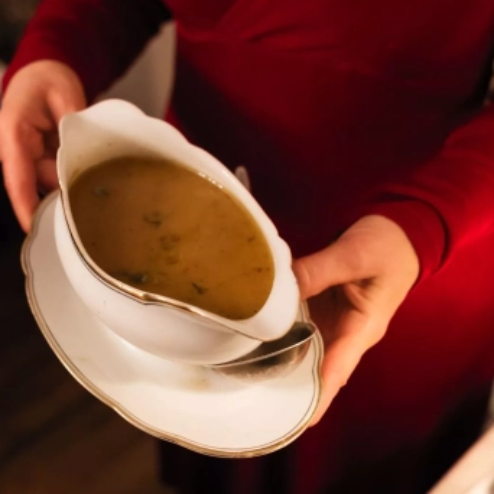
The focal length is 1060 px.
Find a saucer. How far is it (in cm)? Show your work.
Pixel: (155, 377)
Endpoints: (28, 291), (288, 444)
Apparent span = √((288 − 28)² + (444 − 291)²) = 302 px
True span ≈ 18.1 cm
Distance = focal length × true span ÷ apparent span = 1060 × 18.1 ÷ 302 = 63.5 cm
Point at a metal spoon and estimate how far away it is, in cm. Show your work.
Pixel: (272, 350)
Endpoints: (243, 168), (272, 376)
Apparent span = √((272 − 243)² + (376 − 168)²) = 210 px
True span ≈ 12.2 cm
Distance = focal length × true span ÷ apparent span = 1060 × 12.2 ÷ 210 = 61.6 cm
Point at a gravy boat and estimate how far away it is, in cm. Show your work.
Pixel: (142, 305)
Endpoints: (75, 114), (234, 357)
Apparent span = √((234 − 75)² + (357 − 114)²) = 290 px
True span ≈ 16.3 cm
Distance = focal length × true span ÷ apparent span = 1060 × 16.3 ÷ 290 = 59.6 cm
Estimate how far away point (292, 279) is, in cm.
58.2
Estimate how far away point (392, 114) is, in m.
0.71
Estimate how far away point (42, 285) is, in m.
0.65
